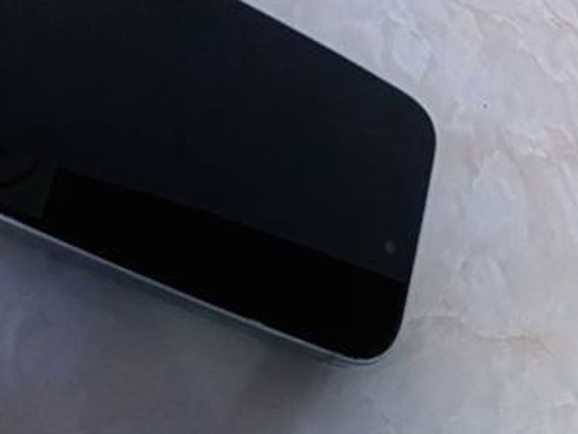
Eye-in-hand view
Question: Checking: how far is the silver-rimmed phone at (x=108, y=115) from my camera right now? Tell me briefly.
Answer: 11.4 centimetres or so.

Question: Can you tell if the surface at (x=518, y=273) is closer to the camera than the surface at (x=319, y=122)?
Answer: No.

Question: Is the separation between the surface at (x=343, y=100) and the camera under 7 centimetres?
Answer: No.

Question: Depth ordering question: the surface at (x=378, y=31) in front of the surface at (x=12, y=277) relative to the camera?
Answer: No.

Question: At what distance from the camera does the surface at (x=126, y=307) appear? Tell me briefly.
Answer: Roughly 11.6 centimetres from the viewpoint.

